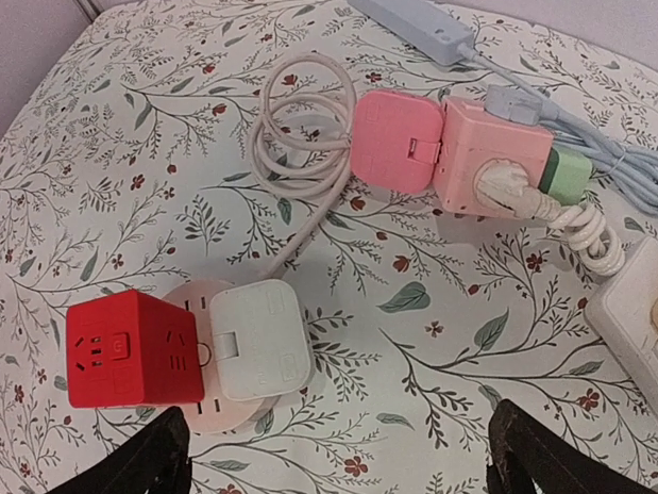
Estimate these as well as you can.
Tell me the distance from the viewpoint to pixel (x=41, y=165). 355 mm
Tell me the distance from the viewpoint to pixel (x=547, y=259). 227 mm
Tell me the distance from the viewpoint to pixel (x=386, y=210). 259 mm
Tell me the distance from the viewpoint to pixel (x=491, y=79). 292 mm
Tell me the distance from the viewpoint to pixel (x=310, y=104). 308 mm
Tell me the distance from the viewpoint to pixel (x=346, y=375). 222 mm
